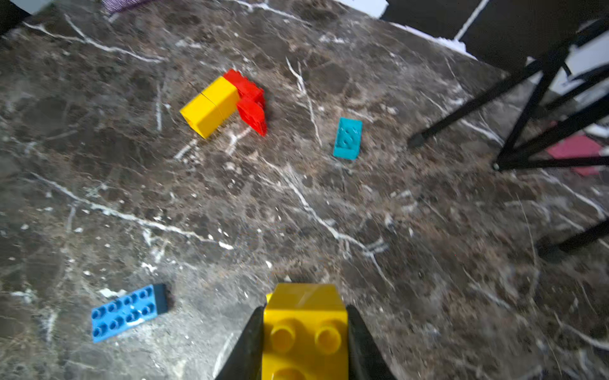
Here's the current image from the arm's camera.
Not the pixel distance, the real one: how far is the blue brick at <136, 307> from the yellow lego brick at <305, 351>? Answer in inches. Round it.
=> ~9 inches
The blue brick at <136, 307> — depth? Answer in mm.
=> ~226 millimetres
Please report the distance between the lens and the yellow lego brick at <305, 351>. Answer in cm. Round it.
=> ~8 centimetres
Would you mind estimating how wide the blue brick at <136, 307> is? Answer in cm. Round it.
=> ~3 centimetres
